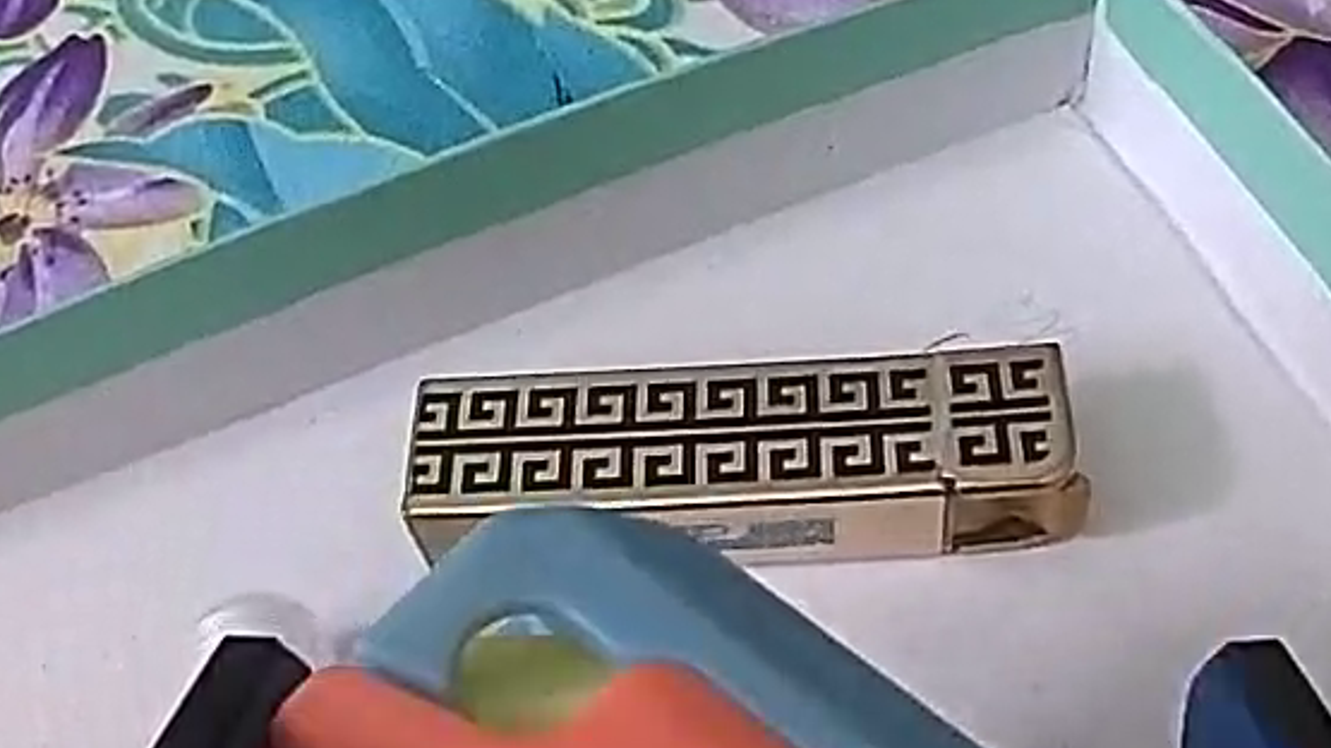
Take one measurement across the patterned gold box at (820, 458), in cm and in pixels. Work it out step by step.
True span ≈ 8.0 cm
Edge pixels: (404, 485), (1074, 443)
Apparent span = √((1074 − 404)² + (485 − 443)²) = 671 px
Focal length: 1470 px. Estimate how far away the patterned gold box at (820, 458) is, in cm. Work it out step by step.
Depth = focal length × true span ÷ apparent span = 1470 × 8.0 ÷ 671 = 17.5 cm
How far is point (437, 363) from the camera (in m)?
0.200
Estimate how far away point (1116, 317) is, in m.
0.198
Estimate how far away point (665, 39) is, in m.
0.237
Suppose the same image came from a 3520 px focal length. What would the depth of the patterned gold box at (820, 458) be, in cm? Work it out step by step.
Depth = focal length × true span ÷ apparent span = 3520 × 8.0 ÷ 671 = 42.0 cm
